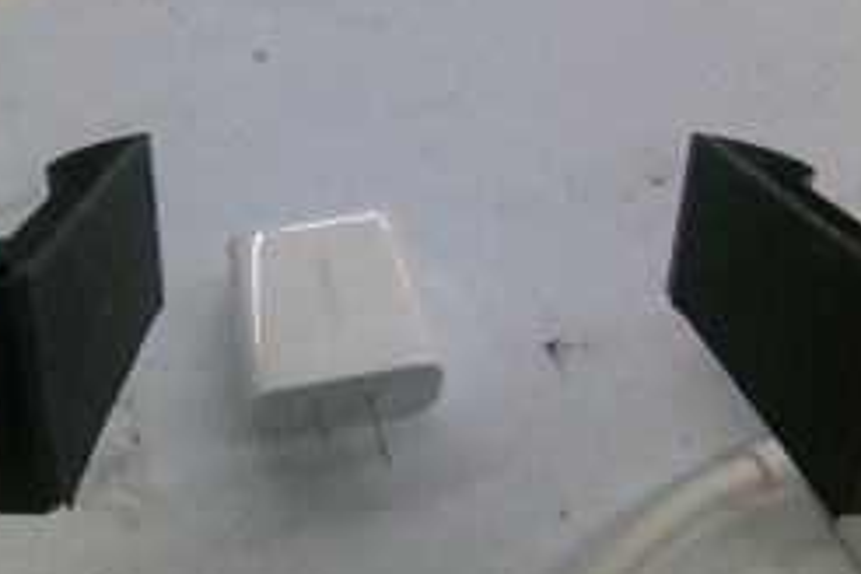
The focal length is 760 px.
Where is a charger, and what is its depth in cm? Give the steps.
Location: (337, 344)
Opposite edges: (322, 222), (350, 423)
Apparent span = √((350 − 322)² + (423 − 222)²) = 203 px
Real span ≈ 5.1 cm
Distance from the camera = focal length × real span ÷ apparent span = 760 × 5.1 ÷ 203 = 19.1 cm
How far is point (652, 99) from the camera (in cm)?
27.6
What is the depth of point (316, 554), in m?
0.174
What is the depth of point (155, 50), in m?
0.297
